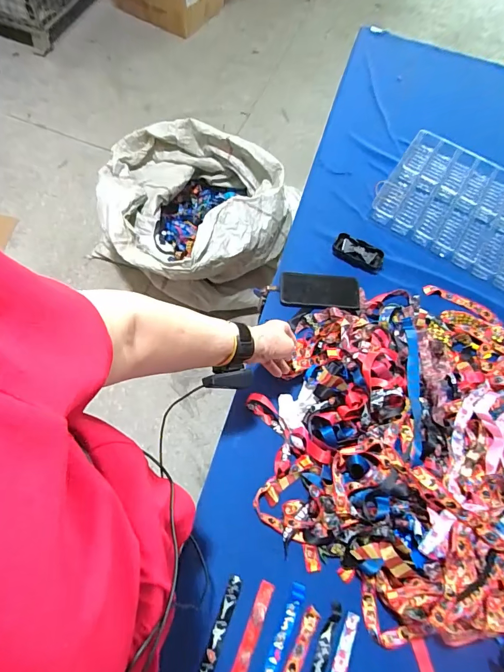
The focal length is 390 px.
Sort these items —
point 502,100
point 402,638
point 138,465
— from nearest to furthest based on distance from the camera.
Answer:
point 138,465 → point 402,638 → point 502,100

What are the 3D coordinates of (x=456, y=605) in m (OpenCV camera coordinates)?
(0.292, 0.386, 0.554)

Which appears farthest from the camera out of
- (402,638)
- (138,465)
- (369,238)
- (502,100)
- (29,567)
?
(502,100)

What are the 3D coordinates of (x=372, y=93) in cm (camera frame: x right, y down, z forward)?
(34.8, -69.6, 111.4)

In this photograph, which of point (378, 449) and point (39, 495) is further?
point (378, 449)

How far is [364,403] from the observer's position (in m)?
0.64

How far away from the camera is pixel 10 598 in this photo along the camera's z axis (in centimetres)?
15.1

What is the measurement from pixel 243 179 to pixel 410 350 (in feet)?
3.44

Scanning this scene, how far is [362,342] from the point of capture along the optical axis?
703 millimetres

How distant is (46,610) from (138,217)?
144.0 cm

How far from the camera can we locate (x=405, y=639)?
57.3 cm

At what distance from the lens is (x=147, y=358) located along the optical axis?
0.42 metres

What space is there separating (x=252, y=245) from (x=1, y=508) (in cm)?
116.9

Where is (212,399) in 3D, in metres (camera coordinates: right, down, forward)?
(-0.151, 0.243, 1.473)

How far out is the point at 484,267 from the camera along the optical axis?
883 mm

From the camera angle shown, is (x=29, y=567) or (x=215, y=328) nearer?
(x=29, y=567)

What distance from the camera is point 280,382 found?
716 millimetres

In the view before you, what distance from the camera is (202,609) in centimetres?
57.1

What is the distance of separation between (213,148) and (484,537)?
4.685 ft

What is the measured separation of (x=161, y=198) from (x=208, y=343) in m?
1.15

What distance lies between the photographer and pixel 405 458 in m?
0.61

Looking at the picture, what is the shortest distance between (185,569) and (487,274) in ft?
2.81

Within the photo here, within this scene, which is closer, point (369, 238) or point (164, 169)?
point (369, 238)
